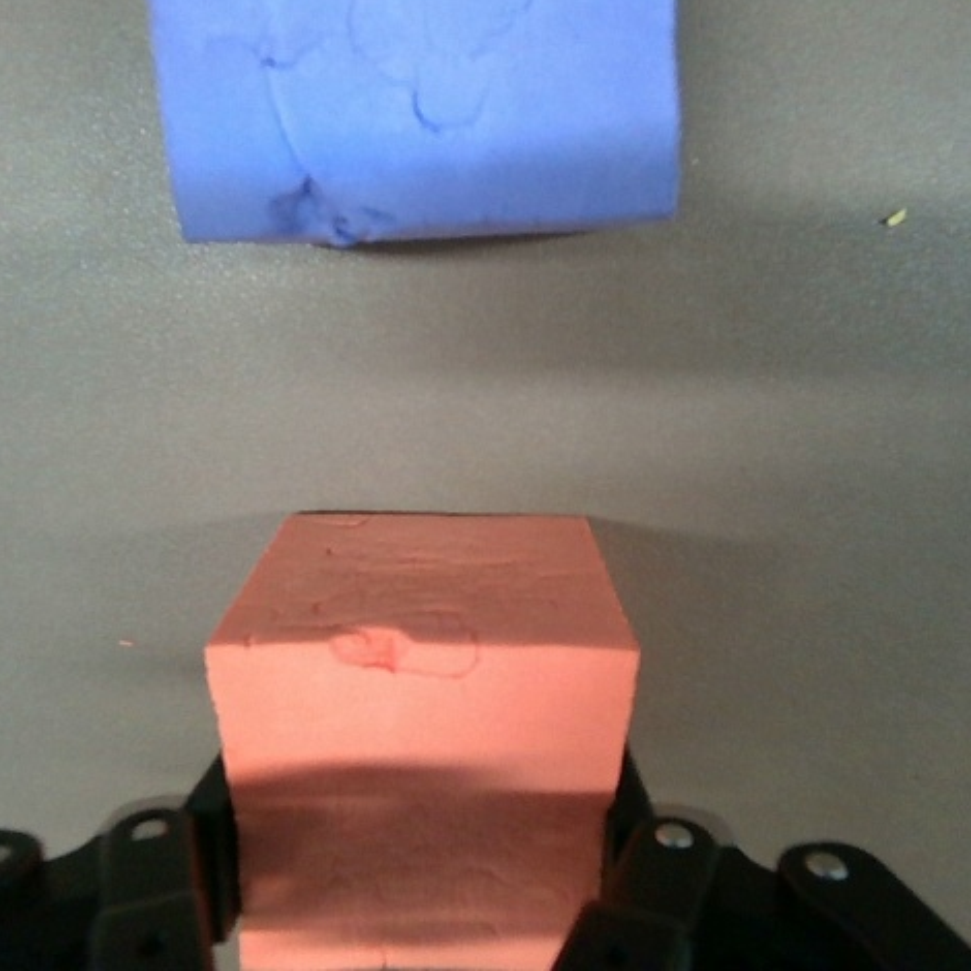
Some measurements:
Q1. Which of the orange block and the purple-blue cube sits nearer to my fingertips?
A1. The orange block is the nearer one.

